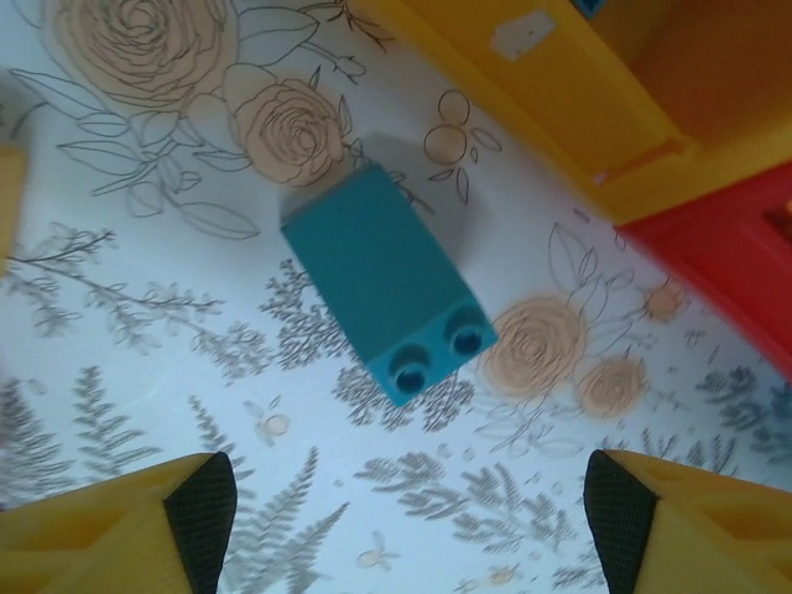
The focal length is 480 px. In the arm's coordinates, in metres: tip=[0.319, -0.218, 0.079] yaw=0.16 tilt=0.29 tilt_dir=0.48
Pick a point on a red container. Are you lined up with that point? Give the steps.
Red container: pixel (724, 241)
Where the gripper would land: (379, 404)
Gap right in the image ≈ 0.090 m
Gap up in the image ≈ 0.034 m
Image right, in the arm's axes = (cos(yaw), sin(yaw)) = (cos(0.16), sin(0.16)) = (0.987, 0.159)
Image up, in the arm's axes = (-sin(yaw), cos(yaw)) = (-0.159, 0.987)
Move = gap right × image right + gap up × image up = 0.090 × (0.987, 0.159) + 0.034 × (-0.159, 0.987) = (0.083, 0.048) m
New position = tip + move = (0.319, -0.218) + (0.083, 0.048) = (0.402, -0.170) m
Distance to move = √(0.083² + 0.048²) = 0.096 m
Lined up (within 0.02 m)? 0.096 ≥ 0.02, so no
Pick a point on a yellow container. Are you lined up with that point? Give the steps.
Yellow container: pixel (670, 130)
Where the gripper would land: (379, 404)
Gap right in the image ≈ 0.064 m
Gap up in the image ≈ 0.062 m
Image right, in the arm's axes = (cos(yaw), sin(yaw)) = (cos(0.16), sin(0.16)) = (0.987, 0.159)
Image up, in the arm's axes = (-sin(yaw), cos(yaw)) = (-0.159, 0.987)
Move = gap right × image right + gap up × image up = 0.064 × (0.987, 0.159) + 0.062 × (-0.159, 0.987) = (0.053, 0.071) m
New position = tip + move = (0.319, -0.218) + (0.053, 0.071) = (0.372, -0.147) m
Distance to move = √(0.053² + 0.071²) = 0.089 m
Lined up (within 0.02 m)? 0.089 ≥ 0.02, so no
